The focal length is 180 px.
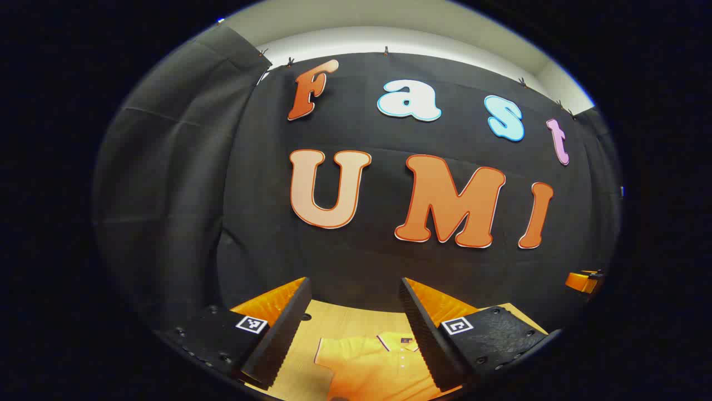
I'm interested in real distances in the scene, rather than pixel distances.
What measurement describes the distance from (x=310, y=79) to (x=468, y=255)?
106.4cm

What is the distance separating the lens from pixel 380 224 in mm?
587

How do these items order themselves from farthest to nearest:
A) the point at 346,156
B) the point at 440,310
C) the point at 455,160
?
the point at 346,156 > the point at 455,160 > the point at 440,310

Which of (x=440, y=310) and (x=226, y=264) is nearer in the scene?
(x=440, y=310)

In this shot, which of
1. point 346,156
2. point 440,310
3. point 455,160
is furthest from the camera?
point 346,156

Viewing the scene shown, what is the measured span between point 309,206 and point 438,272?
21.92 inches

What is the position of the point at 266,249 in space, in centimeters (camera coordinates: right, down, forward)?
(-37.5, 20.9, 64.9)

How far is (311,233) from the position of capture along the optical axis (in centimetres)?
65.9

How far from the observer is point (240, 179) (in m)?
0.603

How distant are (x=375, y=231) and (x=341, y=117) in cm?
49.4

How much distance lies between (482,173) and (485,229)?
21.3 cm

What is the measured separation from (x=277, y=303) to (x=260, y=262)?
2.208 ft

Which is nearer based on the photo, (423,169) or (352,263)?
(423,169)

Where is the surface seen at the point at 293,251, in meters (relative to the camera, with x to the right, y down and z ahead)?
(-0.262, 0.216, 0.681)

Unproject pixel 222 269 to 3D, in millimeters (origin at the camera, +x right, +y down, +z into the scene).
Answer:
(-563, 303, 542)

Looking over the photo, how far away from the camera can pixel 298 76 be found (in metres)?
0.628

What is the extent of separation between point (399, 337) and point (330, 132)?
889 mm

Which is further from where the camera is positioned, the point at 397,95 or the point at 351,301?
the point at 351,301

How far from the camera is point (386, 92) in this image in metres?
0.540

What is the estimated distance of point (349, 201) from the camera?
0.608 meters

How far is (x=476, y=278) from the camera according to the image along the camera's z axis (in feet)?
1.703

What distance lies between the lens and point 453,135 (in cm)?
48.9

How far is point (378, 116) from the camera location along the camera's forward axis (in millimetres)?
560
